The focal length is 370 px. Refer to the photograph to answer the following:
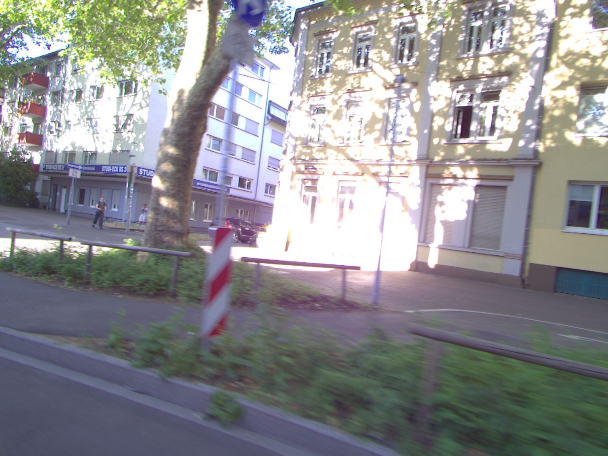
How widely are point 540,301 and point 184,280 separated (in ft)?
33.1

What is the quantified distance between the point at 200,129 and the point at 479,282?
38.2ft

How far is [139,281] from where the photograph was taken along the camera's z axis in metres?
6.48

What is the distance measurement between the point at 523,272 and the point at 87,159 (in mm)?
34783

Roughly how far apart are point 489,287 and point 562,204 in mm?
3882

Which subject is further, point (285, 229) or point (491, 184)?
point (285, 229)

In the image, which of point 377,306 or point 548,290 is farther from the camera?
point 548,290

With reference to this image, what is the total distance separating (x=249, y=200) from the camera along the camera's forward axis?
38.7 m

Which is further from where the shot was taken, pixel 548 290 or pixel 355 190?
pixel 355 190

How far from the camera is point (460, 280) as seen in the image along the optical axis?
1460 cm

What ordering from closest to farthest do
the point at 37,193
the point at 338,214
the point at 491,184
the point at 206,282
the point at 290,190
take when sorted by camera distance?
the point at 206,282 → the point at 491,184 → the point at 338,214 → the point at 290,190 → the point at 37,193

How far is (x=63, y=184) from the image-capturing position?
35.7m

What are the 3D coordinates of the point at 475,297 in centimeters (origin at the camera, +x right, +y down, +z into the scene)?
(499, 194, 1054)

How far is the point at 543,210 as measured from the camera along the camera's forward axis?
43.9 feet

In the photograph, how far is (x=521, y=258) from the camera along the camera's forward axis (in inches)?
538

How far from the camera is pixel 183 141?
29.1ft

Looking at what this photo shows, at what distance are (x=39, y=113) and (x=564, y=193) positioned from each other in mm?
45067

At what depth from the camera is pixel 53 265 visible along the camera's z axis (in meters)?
7.41

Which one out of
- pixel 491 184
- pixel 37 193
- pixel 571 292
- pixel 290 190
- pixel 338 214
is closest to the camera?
pixel 571 292

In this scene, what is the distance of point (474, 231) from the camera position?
15.1m

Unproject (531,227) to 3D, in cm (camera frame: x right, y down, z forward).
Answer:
(866, -3, 1375)

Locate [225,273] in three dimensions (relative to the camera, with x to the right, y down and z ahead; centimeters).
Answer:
(-73, 41, 355)

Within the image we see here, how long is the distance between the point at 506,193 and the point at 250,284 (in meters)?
12.0
